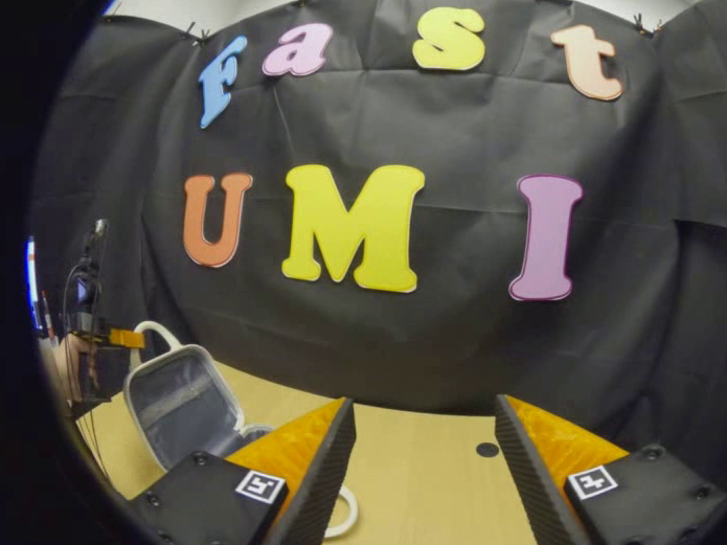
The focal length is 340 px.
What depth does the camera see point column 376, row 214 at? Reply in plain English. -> 72.2 cm or so.
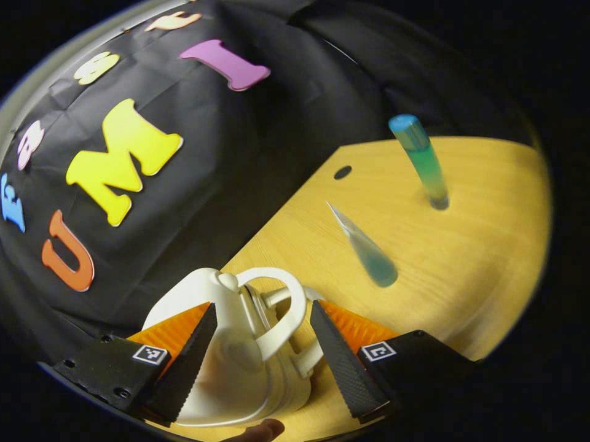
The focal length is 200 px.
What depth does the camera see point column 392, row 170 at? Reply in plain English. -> 35.8 cm or so.
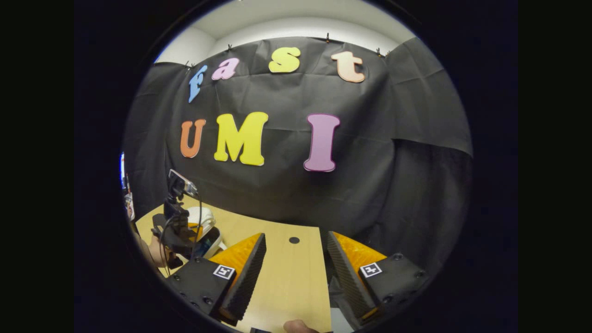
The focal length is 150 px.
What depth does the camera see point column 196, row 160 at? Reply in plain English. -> 80.4 cm or so.
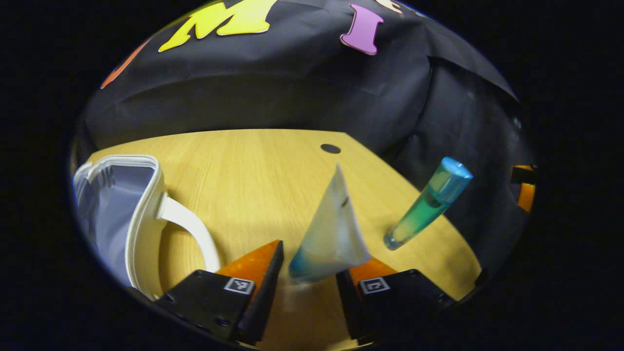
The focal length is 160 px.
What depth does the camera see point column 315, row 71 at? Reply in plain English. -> 34.3 cm or so.
